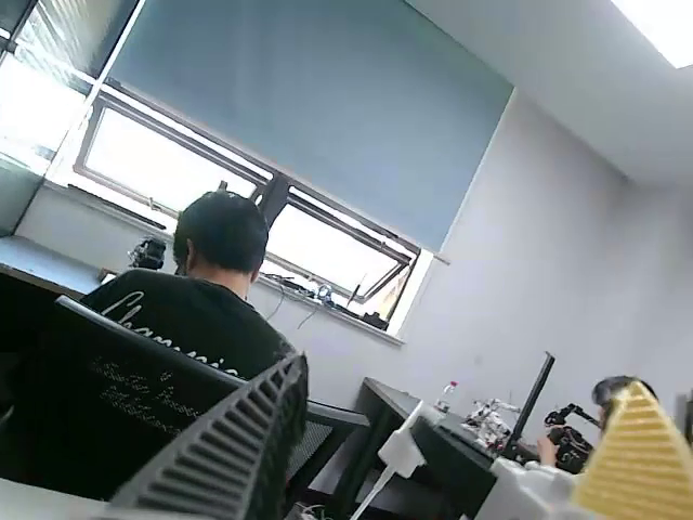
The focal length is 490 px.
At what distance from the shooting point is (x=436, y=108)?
2.98 m

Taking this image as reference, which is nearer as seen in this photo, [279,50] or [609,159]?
[279,50]

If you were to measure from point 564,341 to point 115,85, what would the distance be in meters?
3.30

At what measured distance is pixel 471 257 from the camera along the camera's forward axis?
3.27 m

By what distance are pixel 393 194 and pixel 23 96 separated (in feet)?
6.16

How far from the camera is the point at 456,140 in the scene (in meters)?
3.04

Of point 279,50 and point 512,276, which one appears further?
point 512,276

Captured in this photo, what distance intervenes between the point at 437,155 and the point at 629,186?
1716mm

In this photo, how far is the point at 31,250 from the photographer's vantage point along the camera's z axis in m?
2.23

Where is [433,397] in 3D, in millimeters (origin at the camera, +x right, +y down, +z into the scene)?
(583, 908, 3291)

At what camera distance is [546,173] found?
3.39 metres

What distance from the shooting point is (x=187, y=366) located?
658 mm

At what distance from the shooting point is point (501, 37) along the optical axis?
2.82m

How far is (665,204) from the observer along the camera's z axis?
3.39m

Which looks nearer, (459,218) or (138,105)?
(138,105)

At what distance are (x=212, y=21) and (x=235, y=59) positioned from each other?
0.684 feet

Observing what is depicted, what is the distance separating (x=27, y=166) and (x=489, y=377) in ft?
9.75

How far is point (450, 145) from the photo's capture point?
3.04 m

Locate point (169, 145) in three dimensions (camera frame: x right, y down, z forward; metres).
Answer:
(-0.960, -0.628, 2.650)

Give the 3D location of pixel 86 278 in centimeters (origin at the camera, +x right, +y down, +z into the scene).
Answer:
(-110.7, 7.2, 208.2)

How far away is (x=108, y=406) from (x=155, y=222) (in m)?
2.12
